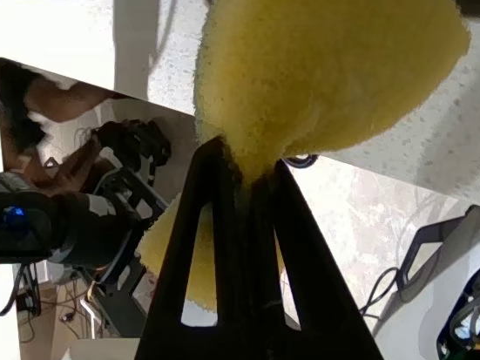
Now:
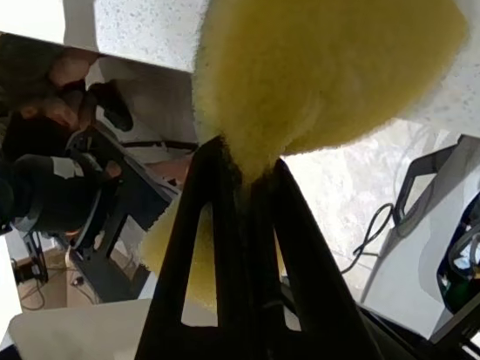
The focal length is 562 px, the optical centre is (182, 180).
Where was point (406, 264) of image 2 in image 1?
[406, 329]
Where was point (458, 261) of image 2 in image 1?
[459, 330]
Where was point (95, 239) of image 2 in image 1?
[120, 276]
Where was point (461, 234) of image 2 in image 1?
[463, 304]
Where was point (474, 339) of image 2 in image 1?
out of view
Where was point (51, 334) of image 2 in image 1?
out of view
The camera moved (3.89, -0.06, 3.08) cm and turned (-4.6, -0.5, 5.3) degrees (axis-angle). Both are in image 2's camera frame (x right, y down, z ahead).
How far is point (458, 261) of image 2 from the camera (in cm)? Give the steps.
Same point in image 1: (459, 330)
Lens distortion: small
With the camera's turn undone = (459, 330) rotated by (4.6, 0.5, -5.3) degrees = (471, 257)
Shift in x = 471 - 458 = 13 px
Pixels from centre = 471 - 182 = 289 px
Depth = (focal length * move right - pixels from centre * move ahead) / shift = (562 * 3.89 - 289 * 3.08) / 13 = (2186.18 - 890.12) / 13 = 1296.06 / 13 = 99.7 cm
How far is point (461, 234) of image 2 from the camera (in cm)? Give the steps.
Same point in image 1: (463, 304)
Lens distortion: small
With the camera's turn undone = (463, 304) rotated by (4.6, 0.5, -5.3) degrees = (474, 232)
Shift in x = 474 - 461 = 13 px
Pixels from centre = 474 - 182 = 292 px
Depth = (focal length * move right - pixels from centre * move ahead) / shift = (562 * 3.89 - 292 * 3.08) / 13 = (2186.18 - 899.36) / 13 = 1286.82 / 13 = 99.0 cm
